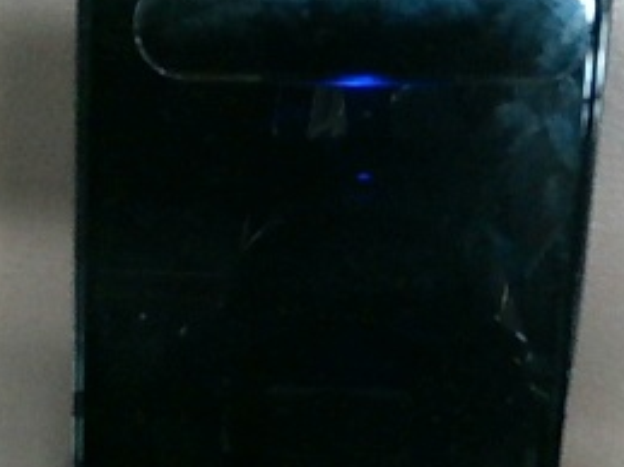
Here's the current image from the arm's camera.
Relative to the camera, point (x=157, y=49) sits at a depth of 123 millimetres.
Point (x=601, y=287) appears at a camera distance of 141 millimetres.
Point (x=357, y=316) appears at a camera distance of 129 millimetres.
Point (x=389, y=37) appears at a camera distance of 119 millimetres.
